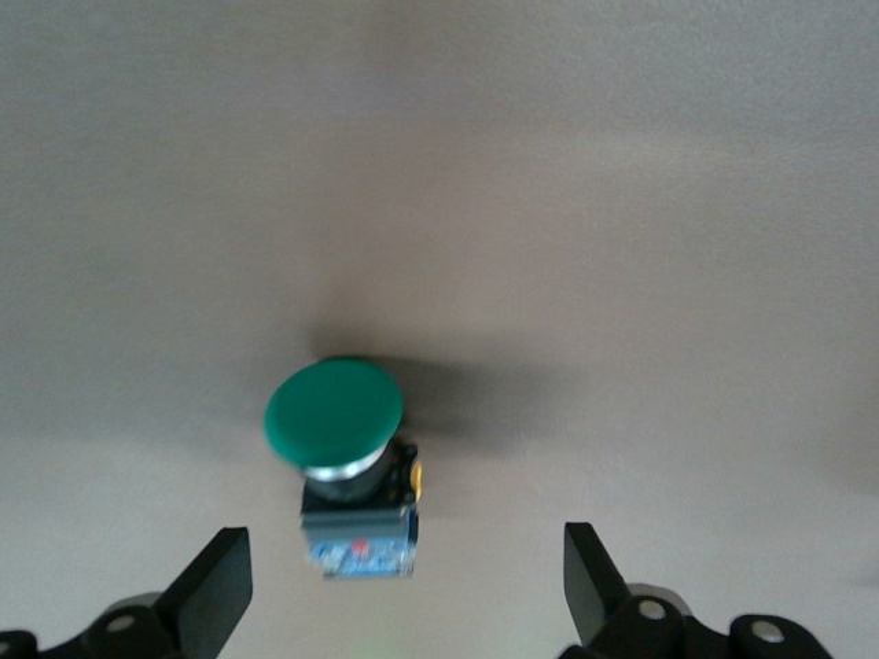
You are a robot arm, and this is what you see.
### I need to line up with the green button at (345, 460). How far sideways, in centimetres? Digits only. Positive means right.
-1.7

